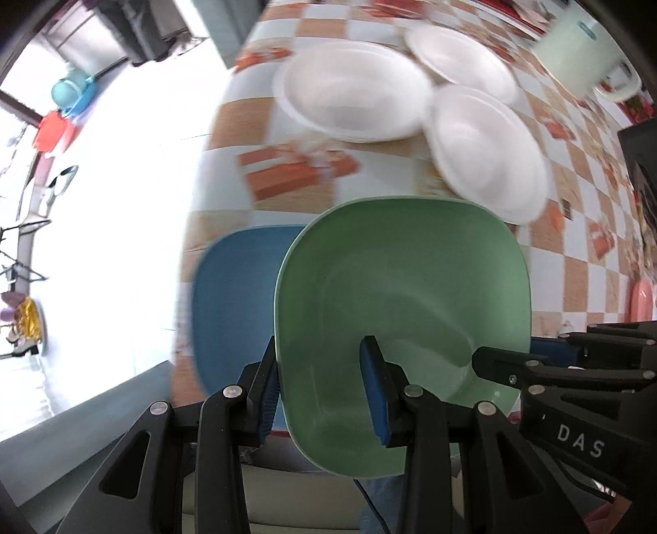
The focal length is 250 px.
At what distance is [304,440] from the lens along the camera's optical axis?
0.108m

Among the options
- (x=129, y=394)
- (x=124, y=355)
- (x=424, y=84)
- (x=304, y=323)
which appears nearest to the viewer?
(x=304, y=323)

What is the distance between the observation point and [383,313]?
0.134 m

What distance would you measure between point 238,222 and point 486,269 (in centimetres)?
19.4

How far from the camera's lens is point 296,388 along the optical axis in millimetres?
116

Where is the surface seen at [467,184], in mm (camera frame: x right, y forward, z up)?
(143, 209, 94)

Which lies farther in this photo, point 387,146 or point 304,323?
point 387,146

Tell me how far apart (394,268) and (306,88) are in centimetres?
22.4

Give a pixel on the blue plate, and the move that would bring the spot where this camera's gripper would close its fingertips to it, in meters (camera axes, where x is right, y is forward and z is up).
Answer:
(234, 296), offset (-0.074, 0.073, 0.020)

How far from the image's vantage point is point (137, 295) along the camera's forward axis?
790 millimetres

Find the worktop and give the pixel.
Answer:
(591, 263)

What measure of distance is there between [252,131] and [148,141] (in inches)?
42.15

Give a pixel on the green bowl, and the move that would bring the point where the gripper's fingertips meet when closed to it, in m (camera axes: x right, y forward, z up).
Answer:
(403,296), offset (0.044, 0.003, 0.025)

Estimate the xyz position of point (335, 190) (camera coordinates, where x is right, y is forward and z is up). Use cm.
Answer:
(1.1, 21.2, 7.7)

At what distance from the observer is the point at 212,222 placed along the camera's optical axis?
0.211 metres

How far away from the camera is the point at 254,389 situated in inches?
3.14

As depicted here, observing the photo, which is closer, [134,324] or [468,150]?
[468,150]

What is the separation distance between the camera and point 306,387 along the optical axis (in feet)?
0.413

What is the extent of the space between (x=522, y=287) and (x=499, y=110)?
0.775 ft

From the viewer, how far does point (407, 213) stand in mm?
117
